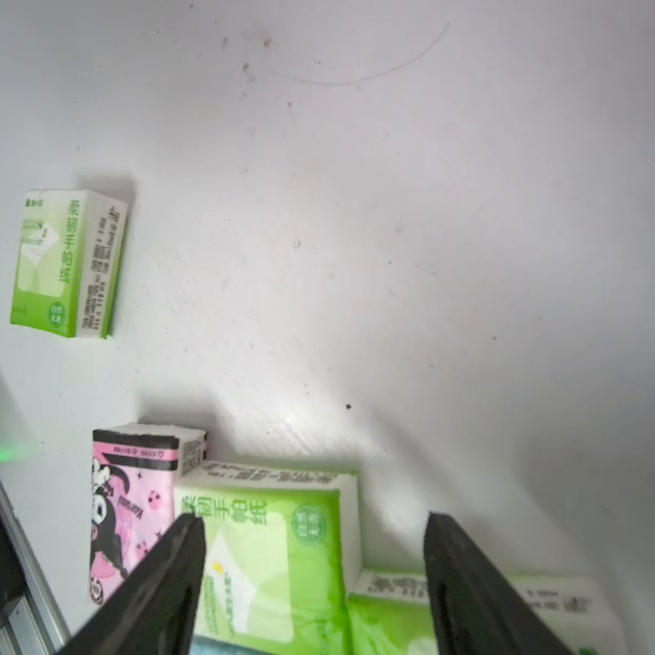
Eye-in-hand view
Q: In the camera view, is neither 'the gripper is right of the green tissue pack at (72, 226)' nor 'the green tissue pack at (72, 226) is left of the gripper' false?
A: Yes
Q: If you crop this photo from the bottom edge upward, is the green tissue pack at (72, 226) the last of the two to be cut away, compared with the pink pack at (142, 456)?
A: Yes
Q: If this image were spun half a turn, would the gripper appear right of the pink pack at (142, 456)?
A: No
